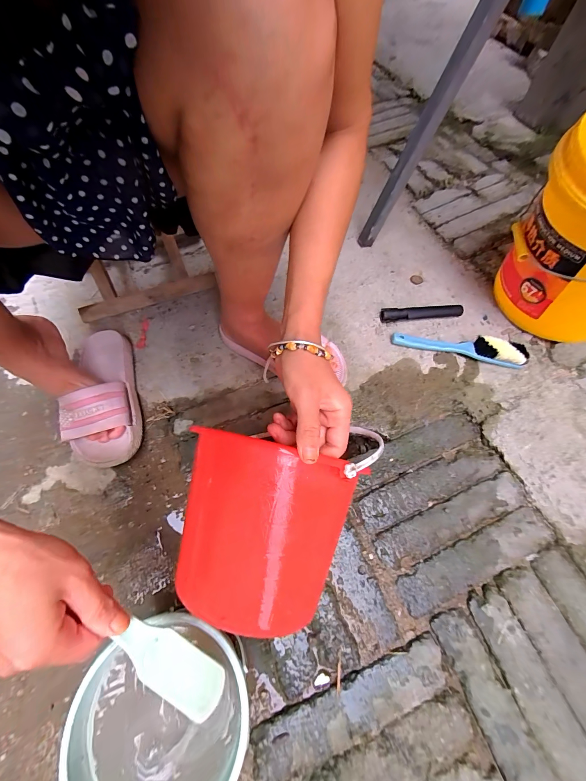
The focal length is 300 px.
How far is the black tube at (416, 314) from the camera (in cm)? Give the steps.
Edge pixels: (379, 316), (463, 312)
Actual size across the view ≈ 15.8 cm
Size in pixels = √((463 − 379)² + (316 − 312)²) = 84 px
Distance = focal length × actual size / size in pixels = 300 × 15.8 / 84 = 56.4 cm
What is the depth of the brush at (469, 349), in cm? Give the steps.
Edge pixels: (394, 333), (528, 360)
Actual size across the view ≈ 24.3 cm
Size in pixels = √((528 − 394)² + (360 − 333)²) = 137 px
Distance = focal length × actual size / size in pixels = 300 × 24.3 / 137 = 53.2 cm
